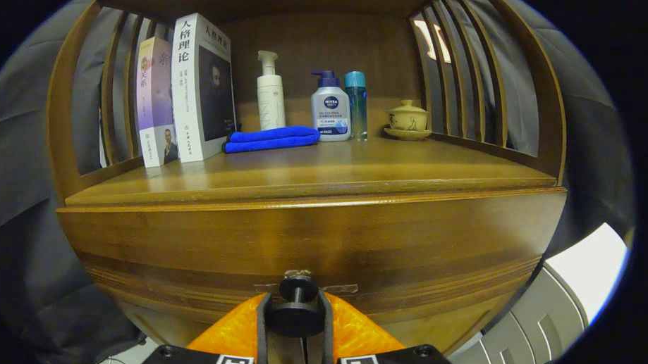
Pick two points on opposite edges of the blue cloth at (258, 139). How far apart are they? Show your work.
True span ≈ 13.4 cm
Edges: (226, 143), (320, 134)
Span in pixels = √((320 - 226)² + (143 - 134)²) = 94 px
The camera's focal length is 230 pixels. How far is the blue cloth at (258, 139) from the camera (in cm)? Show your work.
Depth = focal length × true span / span in pixels = 230 × 13.4 / 94 = 32.8 cm
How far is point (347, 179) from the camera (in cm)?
14.5
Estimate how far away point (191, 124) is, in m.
0.255
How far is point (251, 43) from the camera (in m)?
0.369
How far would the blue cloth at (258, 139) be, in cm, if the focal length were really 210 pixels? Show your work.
Depth = focal length × true span / span in pixels = 210 × 13.4 / 94 = 29.9 cm
